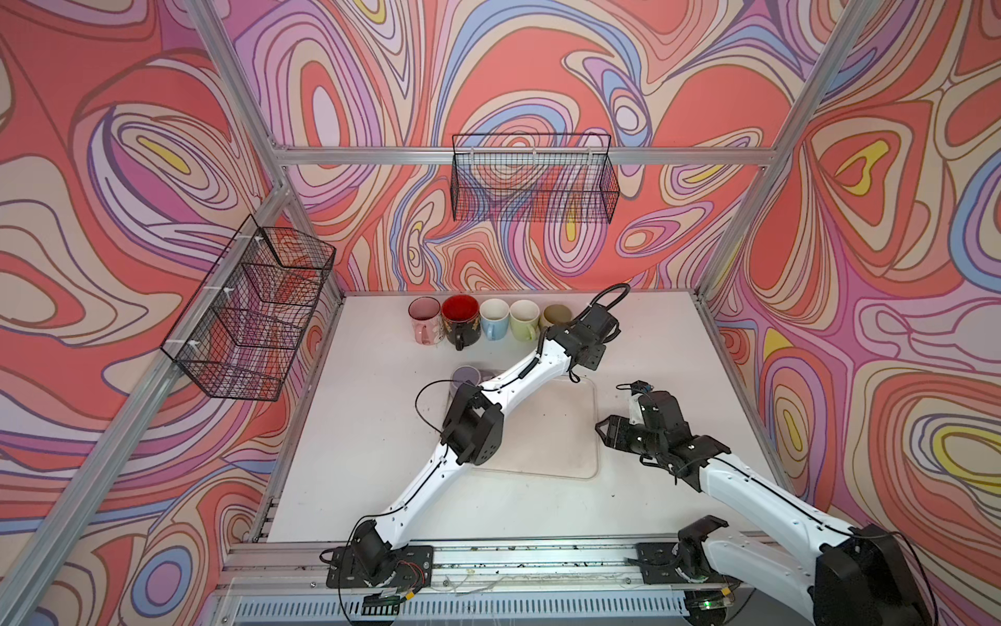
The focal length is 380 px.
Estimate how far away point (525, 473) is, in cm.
86.3
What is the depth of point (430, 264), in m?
1.186
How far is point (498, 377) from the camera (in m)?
0.658
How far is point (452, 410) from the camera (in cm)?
65.3
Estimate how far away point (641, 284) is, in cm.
126.3
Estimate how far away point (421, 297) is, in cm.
105.5
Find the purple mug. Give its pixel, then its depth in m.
(465, 373), 0.940 m
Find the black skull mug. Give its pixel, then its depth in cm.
(461, 319), 102.0 cm
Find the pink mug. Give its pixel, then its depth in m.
(424, 313), 1.064 m
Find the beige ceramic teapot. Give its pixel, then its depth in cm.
(549, 314), 109.2 cm
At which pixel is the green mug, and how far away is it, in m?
(524, 320), 1.028 m
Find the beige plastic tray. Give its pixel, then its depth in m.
(552, 432), 0.917 m
